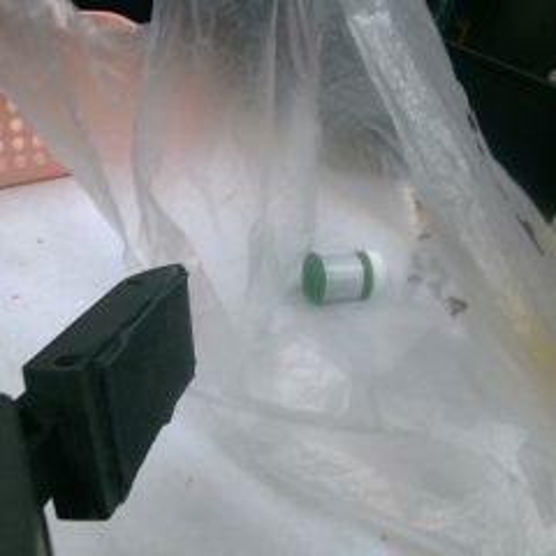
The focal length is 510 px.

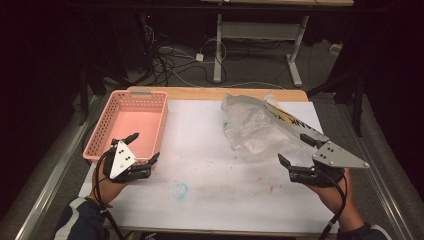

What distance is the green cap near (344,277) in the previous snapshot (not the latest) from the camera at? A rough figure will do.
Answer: About 37 cm.
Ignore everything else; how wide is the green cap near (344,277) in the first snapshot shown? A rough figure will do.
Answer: 3 cm
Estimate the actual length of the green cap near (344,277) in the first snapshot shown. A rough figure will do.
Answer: Around 6 cm, longest side.
